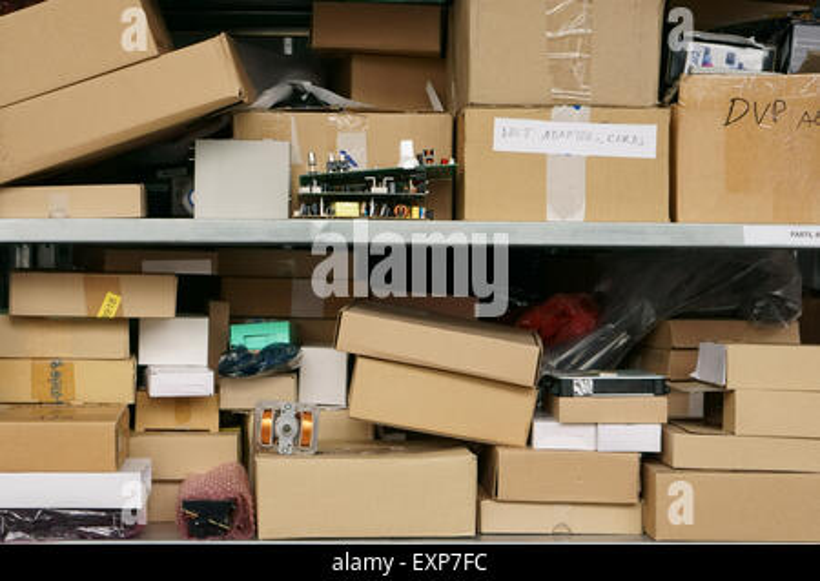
how far is it the electronic component @ 604,383 to the packing tape @ 567,175
Answer in meters. Leave out the unit.

0.32

Length of the straight line joining the box lid @ 441,343 and the white cardboard box @ 241,179? Answer in meters. Leave out the unit.

0.40

Looking at this picture, how long is the plastic wrap @ 678,295? Answer in meters. Leave out the unit.

0.45

Estimate, in the real 3D scene, the distance from the cardboard box @ 354,141 to the plastic wrap @ 678,295. Answer in meters. Leave out the unit.

0.62

